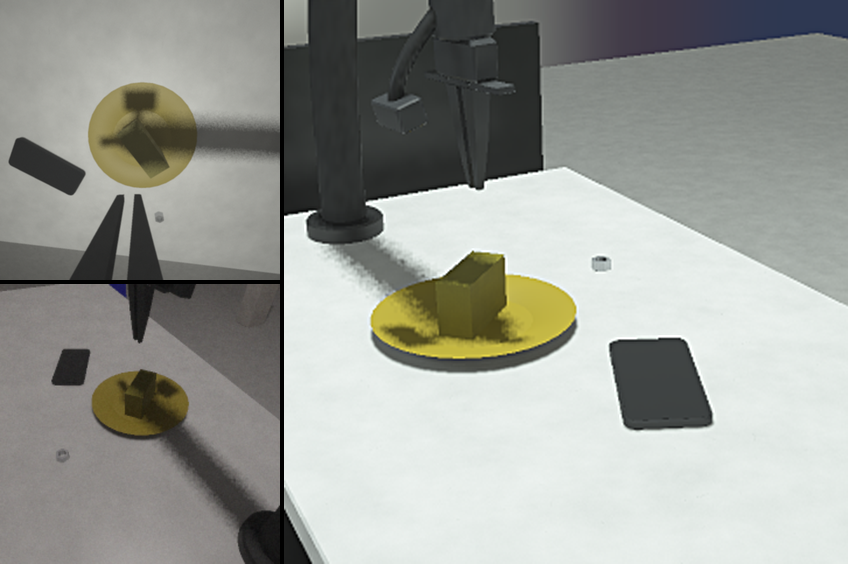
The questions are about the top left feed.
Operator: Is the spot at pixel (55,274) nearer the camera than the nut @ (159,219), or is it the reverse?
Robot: nut @ (159,219)
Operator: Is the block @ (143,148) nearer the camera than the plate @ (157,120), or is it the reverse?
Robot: block
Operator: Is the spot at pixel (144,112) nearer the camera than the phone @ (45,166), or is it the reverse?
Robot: spot at pixel (144,112)
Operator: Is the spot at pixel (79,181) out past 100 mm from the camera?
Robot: Yes.
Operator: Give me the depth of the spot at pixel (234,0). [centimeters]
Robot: 15.0
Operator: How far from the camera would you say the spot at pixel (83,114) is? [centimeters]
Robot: 19.7
